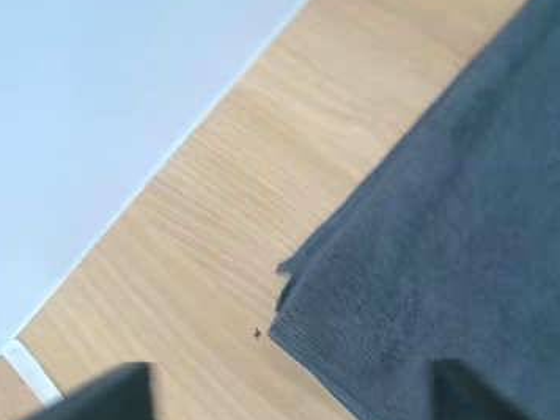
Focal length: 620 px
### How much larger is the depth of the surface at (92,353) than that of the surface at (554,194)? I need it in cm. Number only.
7.4

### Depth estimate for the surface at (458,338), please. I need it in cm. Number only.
27.3

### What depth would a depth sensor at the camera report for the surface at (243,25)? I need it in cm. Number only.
34.8

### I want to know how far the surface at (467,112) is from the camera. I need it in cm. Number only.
30.6

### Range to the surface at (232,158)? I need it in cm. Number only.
35.4

